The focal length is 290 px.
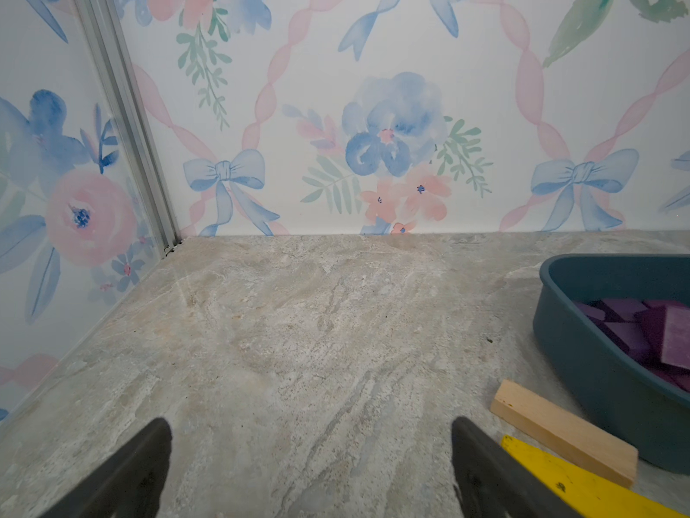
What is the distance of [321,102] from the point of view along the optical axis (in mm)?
430

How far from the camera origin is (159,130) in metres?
0.437

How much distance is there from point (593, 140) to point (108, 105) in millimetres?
705

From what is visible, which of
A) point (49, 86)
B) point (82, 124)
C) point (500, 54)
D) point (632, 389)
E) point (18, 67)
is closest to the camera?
point (632, 389)

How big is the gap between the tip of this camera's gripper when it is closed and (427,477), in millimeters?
142

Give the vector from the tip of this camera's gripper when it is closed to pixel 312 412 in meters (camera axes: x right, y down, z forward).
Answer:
(-0.015, 0.061, 0.131)

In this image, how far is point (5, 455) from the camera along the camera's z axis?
0.186m

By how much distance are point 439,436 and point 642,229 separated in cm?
54.3

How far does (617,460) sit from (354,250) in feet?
1.035

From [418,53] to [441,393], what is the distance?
39.8cm

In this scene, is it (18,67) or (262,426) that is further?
(18,67)

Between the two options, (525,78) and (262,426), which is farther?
(525,78)

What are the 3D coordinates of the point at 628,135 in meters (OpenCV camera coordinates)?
(0.399, -0.165, 0.467)

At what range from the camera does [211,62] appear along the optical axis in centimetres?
40.0

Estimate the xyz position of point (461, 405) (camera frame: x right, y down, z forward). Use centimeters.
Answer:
(8.8, 10.7, 23.6)

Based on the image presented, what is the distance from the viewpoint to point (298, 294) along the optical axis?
0.351 metres

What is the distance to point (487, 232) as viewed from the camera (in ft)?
1.732

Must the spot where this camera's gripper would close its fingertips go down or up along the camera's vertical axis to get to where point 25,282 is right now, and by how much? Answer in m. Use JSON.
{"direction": "up", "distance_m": 0.029}

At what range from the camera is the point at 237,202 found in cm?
49.4

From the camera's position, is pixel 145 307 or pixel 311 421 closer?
pixel 311 421

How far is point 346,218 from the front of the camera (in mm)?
512

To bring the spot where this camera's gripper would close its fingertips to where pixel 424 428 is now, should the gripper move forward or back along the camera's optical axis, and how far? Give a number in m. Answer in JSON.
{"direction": "forward", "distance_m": 0.126}

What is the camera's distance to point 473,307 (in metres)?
0.334

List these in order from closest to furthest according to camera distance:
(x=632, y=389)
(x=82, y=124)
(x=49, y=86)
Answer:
(x=632, y=389) → (x=49, y=86) → (x=82, y=124)

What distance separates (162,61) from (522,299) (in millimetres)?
558

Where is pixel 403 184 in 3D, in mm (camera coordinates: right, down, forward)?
(92, -114, 488)

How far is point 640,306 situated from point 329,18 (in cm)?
45.0
